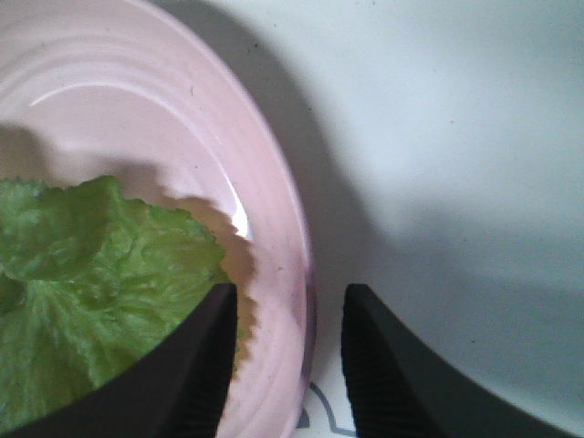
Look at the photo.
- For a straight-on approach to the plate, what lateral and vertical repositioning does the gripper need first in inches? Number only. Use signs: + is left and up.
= [+2.6, +1.9]
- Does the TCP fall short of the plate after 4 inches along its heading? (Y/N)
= N
